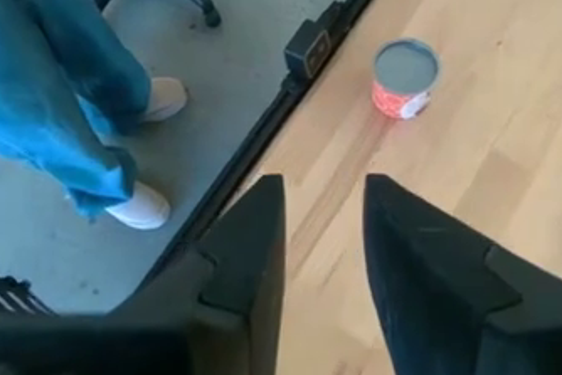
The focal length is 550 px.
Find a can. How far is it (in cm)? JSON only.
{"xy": [408, 63], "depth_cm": 53.7}
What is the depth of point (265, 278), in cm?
7.3
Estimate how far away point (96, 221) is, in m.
1.417
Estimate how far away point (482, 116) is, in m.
0.559
